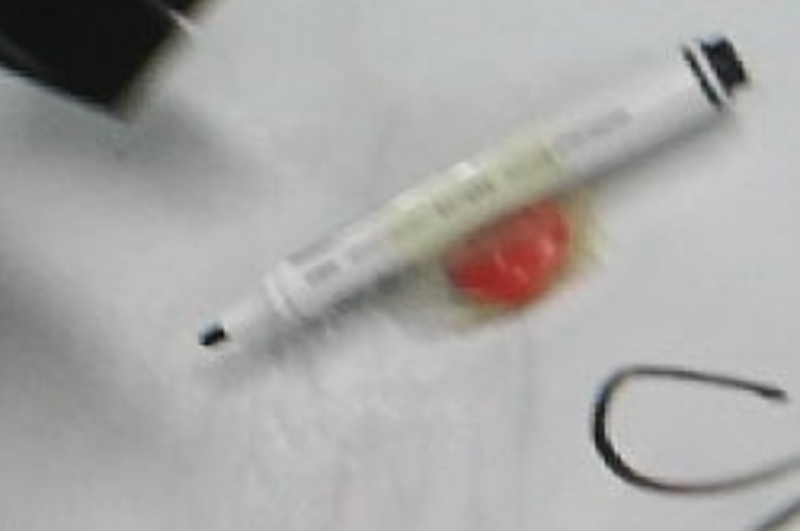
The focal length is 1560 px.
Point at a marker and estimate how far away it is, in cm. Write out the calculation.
Pixel: (683, 97)
Endpoints: (204, 342), (740, 63)
Span in the image = sqrt((740 - 204)^2 + (342 - 63)^2) = 604 px
Physical span ≈ 13.6 cm
Depth = focal length * physical span / span in the image = 1560 * 13.6 / 604 = 35.1 cm
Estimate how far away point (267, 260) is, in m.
0.399
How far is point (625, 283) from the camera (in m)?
0.346
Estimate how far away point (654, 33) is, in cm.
36.3
